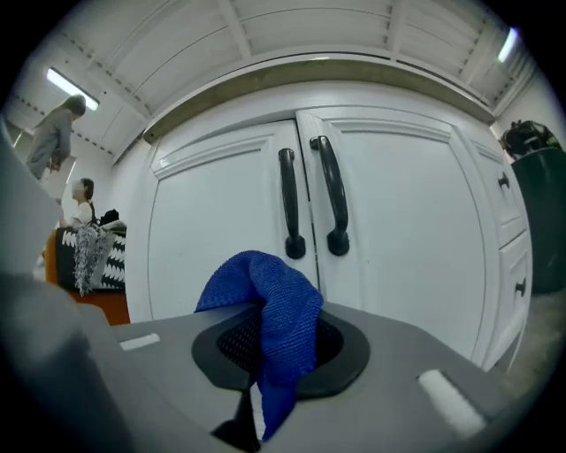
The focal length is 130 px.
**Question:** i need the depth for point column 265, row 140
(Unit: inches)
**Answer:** 5.7

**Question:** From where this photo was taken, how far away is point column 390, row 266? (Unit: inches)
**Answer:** 3.8

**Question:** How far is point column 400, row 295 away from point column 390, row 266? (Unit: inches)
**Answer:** 1.2

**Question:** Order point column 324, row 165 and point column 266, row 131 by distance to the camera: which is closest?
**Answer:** point column 324, row 165

